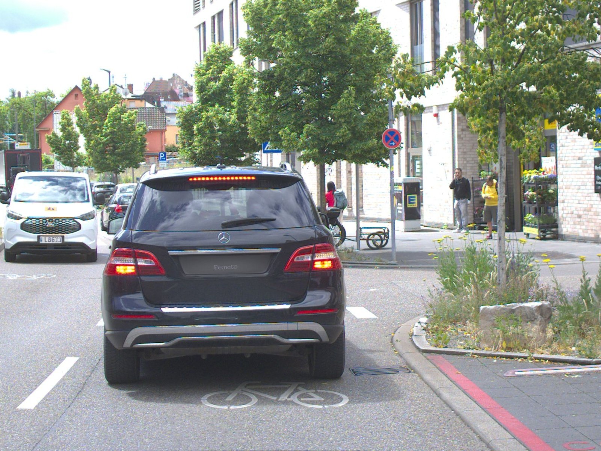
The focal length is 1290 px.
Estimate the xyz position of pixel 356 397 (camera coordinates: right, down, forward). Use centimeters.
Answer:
(42, 127, 960)

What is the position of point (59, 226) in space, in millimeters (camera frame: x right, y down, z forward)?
(-5051, 25, 26906)

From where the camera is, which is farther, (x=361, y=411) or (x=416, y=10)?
(x=416, y=10)

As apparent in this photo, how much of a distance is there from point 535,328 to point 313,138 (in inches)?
612

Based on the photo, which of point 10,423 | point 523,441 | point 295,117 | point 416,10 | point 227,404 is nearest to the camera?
point 523,441

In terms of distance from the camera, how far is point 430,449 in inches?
304

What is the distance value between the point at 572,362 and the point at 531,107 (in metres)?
3.16

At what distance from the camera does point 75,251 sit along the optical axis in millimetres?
27066

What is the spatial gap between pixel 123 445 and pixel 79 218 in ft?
63.9

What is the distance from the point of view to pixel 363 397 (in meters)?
9.63

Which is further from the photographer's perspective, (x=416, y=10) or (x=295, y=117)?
(x=416, y=10)

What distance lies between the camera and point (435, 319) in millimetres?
14144

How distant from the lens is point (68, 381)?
35.0 feet

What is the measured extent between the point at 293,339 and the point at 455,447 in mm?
1886

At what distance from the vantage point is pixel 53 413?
911cm

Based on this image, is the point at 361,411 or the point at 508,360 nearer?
the point at 361,411

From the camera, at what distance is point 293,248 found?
931 centimetres

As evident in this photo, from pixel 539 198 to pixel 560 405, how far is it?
23.6 meters

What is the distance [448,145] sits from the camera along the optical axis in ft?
126

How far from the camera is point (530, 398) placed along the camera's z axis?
9.33m

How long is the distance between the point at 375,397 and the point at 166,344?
5.47ft

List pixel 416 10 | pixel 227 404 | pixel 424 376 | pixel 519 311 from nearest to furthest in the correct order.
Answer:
pixel 227 404
pixel 424 376
pixel 519 311
pixel 416 10

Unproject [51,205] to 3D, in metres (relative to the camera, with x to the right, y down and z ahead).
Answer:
(-5.31, -0.42, 27.34)
